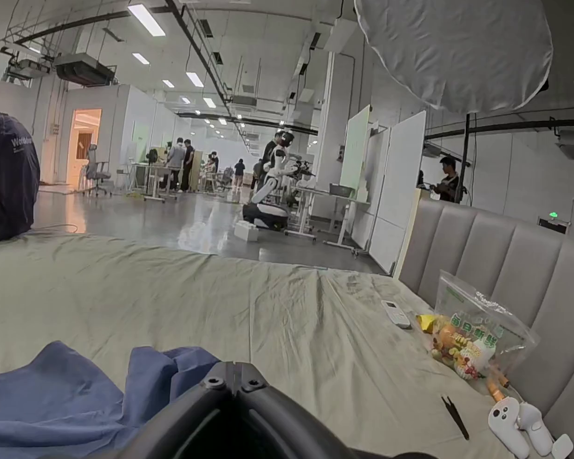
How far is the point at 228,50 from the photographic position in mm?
6134

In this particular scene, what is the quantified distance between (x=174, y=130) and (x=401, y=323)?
23.995 ft

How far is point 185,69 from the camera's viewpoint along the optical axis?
6125mm

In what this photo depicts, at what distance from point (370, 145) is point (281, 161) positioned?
144.5cm

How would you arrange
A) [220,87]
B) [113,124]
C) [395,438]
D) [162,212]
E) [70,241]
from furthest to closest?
[220,87]
[113,124]
[162,212]
[70,241]
[395,438]

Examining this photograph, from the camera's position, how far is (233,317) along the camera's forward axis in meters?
0.529

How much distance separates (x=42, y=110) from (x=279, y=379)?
8.126 metres

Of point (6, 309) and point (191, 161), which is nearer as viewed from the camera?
point (6, 309)

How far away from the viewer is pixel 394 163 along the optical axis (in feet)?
9.759

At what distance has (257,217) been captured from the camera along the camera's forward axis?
3898 millimetres

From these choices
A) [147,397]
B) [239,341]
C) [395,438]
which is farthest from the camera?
[239,341]

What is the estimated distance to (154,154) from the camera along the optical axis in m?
5.335

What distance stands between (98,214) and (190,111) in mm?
4570

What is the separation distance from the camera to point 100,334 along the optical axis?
1.137ft

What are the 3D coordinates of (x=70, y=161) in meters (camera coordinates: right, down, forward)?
(-5.617, -2.010, 5.253)

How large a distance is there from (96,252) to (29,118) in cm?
752.2

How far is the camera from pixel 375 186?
3569mm

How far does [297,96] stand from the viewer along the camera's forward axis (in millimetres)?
6741

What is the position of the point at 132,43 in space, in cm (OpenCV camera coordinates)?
(-375.2, -511.9, 506.5)

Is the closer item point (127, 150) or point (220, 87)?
point (127, 150)

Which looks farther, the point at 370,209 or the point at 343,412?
the point at 370,209

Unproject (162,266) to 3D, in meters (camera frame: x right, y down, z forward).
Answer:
(-0.362, 0.107, 0.706)

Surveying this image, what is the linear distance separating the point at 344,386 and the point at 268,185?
12.192 ft
